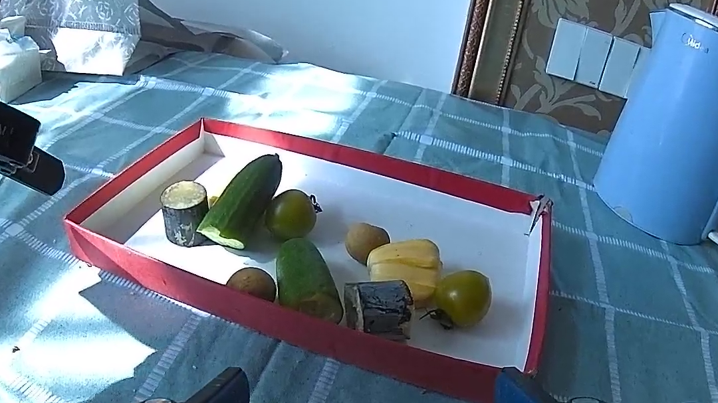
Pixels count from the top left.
Would the green tomato at (x=294, y=212) make it through a 5cm-wide passage? Answer: Yes
The blue kettle at (x=670, y=166) vs the green tomato at (x=294, y=212), which is nearer the lens? Use a full sentence. Answer: Checking the blue kettle at (x=670, y=166) against the green tomato at (x=294, y=212), the one with less depth is the green tomato.
Distance from the blue kettle at (x=670, y=166) to the green tomato at (x=294, y=212)? Use a full sentence. Answer: The 3D distance between the green tomato at (x=294, y=212) and the blue kettle at (x=670, y=166) comes to 36.4cm.
